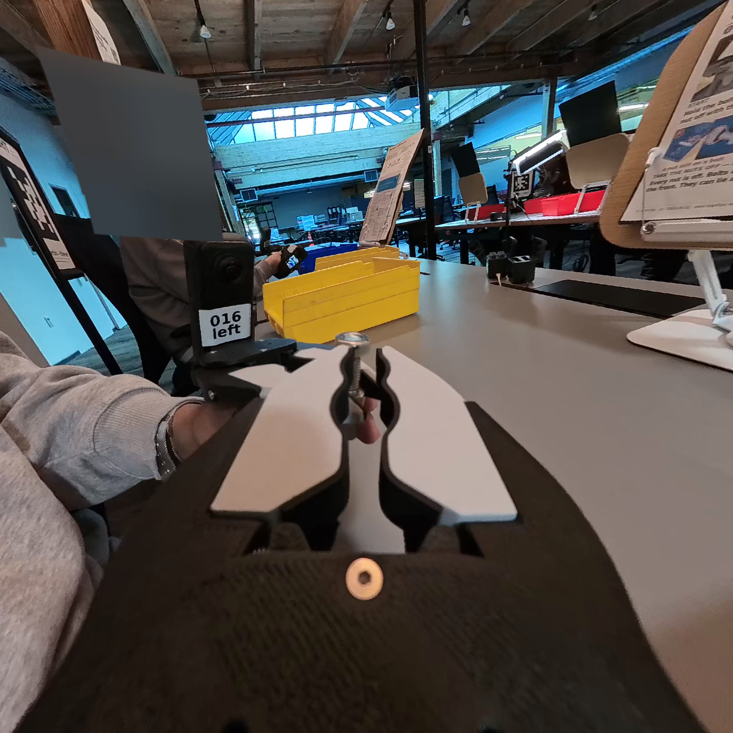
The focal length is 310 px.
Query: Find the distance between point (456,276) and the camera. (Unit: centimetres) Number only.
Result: 90.2
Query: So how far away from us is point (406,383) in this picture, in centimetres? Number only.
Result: 10.4
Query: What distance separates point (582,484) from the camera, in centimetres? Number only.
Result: 22.7
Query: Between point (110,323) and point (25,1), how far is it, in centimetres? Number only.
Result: 323.9
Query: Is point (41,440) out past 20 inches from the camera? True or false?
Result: False.
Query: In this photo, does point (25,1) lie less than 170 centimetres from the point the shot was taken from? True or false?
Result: False.
